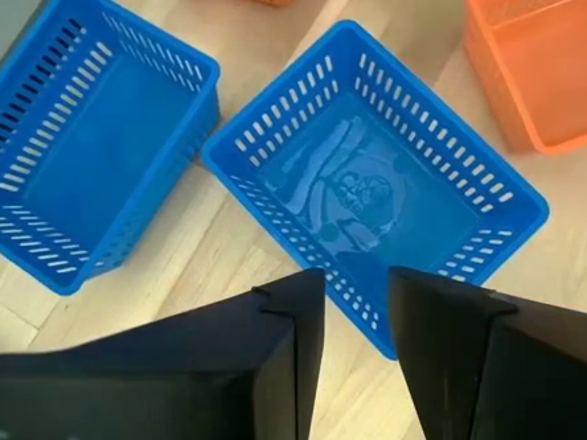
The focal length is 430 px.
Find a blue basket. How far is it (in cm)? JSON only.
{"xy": [91, 119], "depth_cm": 30.2}
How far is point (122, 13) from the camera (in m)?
0.252
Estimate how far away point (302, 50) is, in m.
0.302
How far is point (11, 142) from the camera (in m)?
0.276
